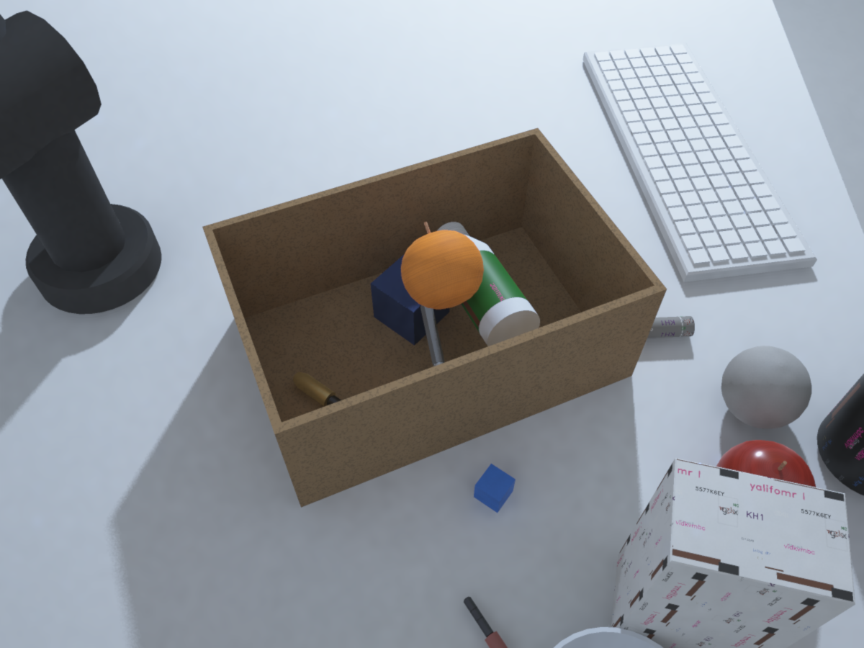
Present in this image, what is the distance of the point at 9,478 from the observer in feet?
1.937

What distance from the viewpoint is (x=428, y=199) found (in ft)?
2.169

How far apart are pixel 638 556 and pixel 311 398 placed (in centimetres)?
29.3

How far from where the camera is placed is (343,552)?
55.5 centimetres

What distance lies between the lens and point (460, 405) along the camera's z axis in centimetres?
55.5

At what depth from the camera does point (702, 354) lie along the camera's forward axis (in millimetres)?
660

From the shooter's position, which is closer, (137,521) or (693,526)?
(693,526)

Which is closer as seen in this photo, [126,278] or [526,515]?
[526,515]

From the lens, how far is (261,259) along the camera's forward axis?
2.076 ft

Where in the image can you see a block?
(494,487)

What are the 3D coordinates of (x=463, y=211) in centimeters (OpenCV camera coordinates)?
(2.9, -10.5, 69.3)

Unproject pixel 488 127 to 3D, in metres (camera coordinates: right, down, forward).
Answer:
(0.064, -0.223, 0.844)

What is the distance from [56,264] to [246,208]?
0.614ft

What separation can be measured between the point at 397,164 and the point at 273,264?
8.92 inches

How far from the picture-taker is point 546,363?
1.841 feet

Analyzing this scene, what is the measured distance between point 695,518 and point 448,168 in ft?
1.188

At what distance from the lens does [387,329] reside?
0.673m

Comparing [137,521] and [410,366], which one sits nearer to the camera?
[137,521]

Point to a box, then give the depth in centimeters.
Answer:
[734, 561], 38.8 centimeters
